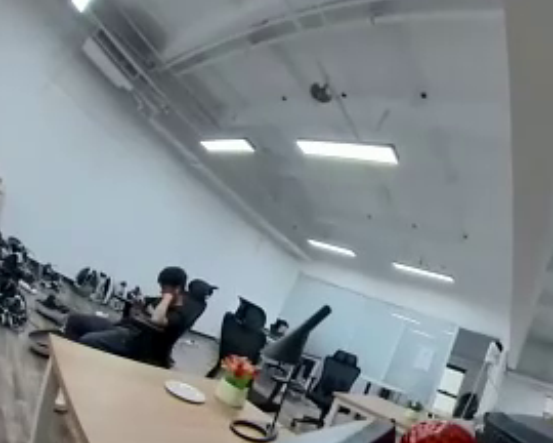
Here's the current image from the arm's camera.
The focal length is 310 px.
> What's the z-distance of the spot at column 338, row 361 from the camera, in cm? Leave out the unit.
409
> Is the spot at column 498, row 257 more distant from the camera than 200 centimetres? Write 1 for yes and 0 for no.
1
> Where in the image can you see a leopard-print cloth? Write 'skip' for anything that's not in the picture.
skip
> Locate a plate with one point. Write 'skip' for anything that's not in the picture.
column 183, row 390
